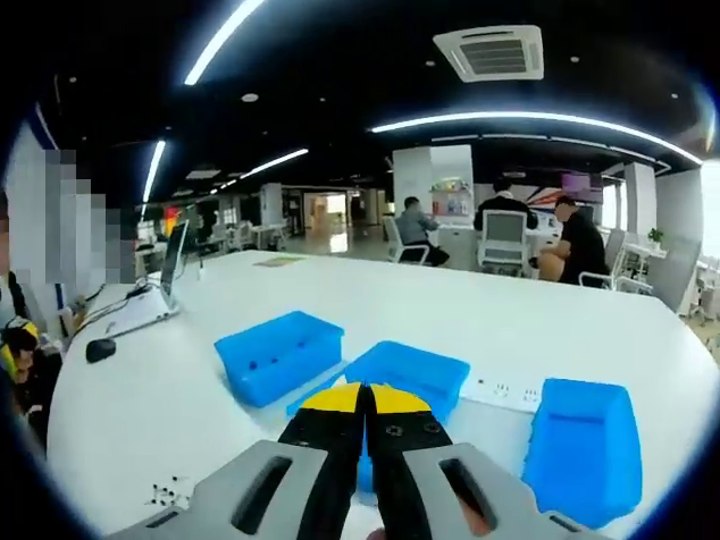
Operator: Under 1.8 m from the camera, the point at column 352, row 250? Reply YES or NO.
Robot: NO
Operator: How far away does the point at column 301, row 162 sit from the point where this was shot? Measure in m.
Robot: 4.32
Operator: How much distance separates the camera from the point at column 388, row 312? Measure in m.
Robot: 0.52
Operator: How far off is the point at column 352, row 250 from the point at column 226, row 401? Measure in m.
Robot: 4.00
